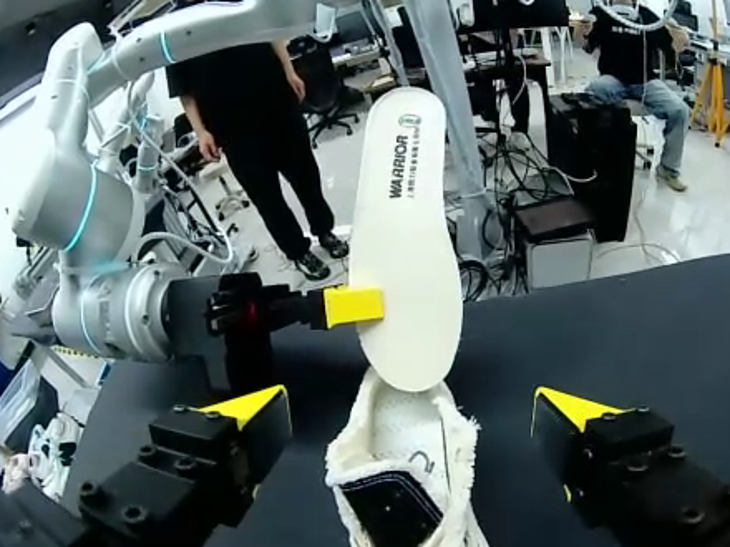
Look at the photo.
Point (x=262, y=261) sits 209.2 cm from the camera.
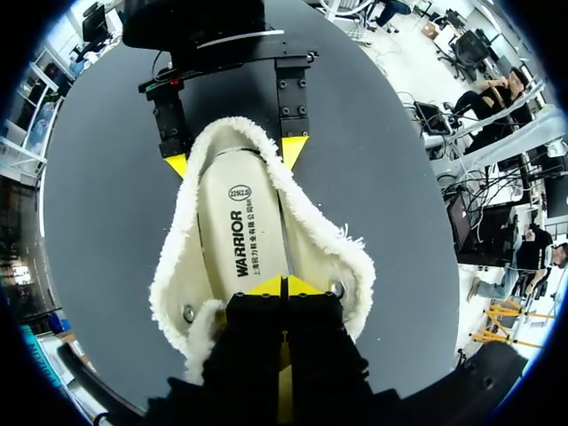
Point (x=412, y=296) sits 16.7 cm from the camera.
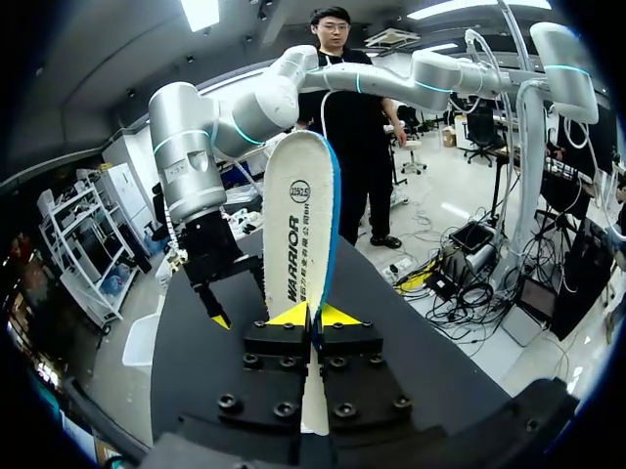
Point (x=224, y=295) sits 55.0 cm from the camera.
